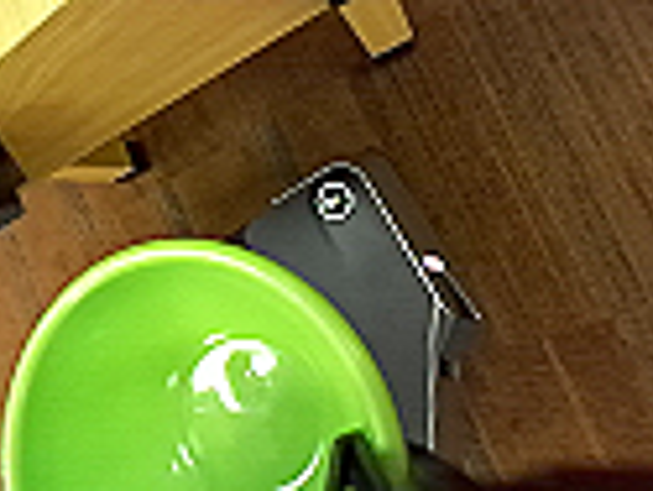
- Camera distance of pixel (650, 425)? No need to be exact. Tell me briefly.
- Pixel (650, 425) sits about 87 centimetres away.
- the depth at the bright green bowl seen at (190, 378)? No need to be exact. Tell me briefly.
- 18 centimetres.
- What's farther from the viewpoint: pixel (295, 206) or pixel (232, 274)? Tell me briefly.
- I'd go with pixel (295, 206).
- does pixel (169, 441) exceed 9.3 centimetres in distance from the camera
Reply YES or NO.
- YES
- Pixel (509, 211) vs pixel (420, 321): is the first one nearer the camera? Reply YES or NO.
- NO
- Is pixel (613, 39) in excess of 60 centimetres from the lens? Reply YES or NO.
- YES
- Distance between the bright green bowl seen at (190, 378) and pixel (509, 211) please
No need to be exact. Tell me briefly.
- Straight line: 82 centimetres.
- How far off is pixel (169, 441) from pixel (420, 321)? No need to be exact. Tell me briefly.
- approx 53 centimetres
